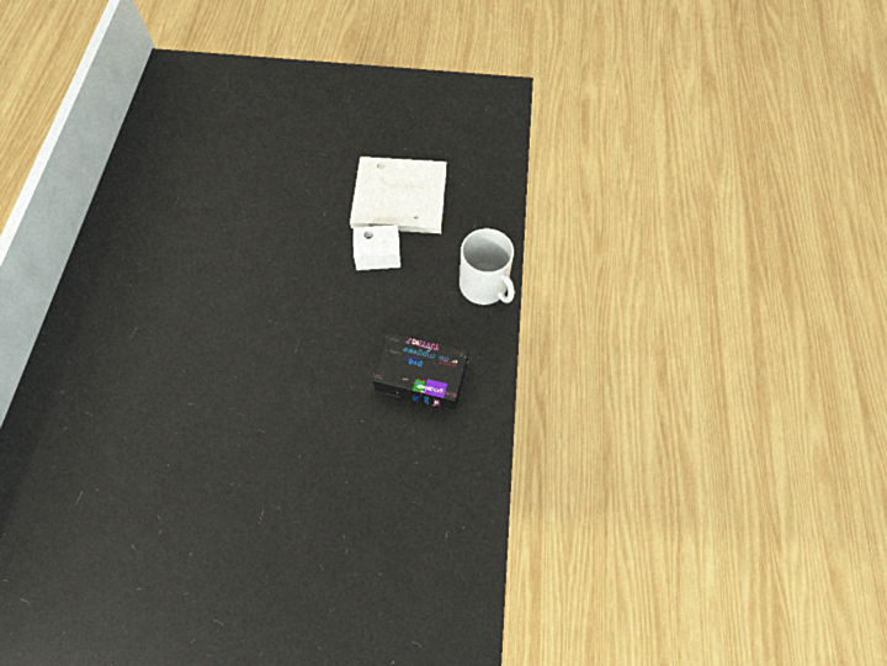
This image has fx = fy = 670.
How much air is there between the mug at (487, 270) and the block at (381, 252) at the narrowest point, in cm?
About 10.9 centimeters

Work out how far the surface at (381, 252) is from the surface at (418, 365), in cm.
About 22.5 centimeters

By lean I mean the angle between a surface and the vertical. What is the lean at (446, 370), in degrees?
About 90 deg

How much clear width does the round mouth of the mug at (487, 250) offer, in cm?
About 8.1 centimeters

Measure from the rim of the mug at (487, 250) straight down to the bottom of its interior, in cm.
About 10.1 centimeters

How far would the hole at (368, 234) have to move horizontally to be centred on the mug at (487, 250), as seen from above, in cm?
About 21.6 centimeters

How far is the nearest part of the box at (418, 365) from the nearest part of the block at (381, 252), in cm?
About 15.1 centimeters

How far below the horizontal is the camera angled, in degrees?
About 64 deg

